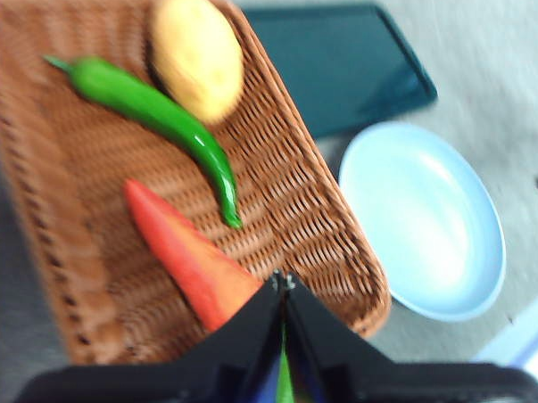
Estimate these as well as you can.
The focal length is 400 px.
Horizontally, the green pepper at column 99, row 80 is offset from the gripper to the left.
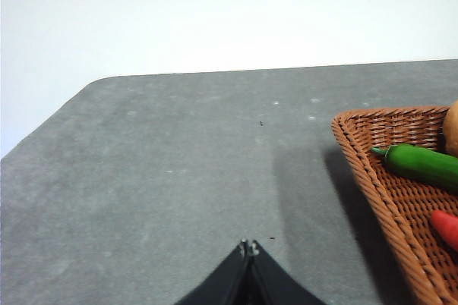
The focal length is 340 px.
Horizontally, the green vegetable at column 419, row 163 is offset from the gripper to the right.
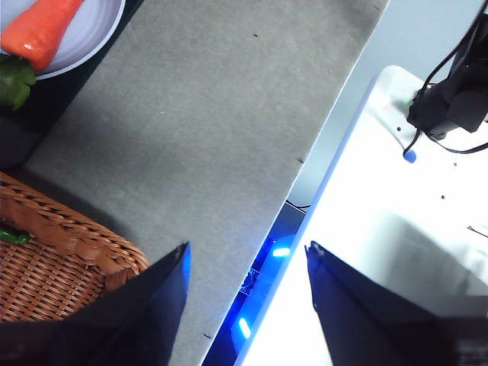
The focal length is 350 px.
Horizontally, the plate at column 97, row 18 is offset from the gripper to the left.
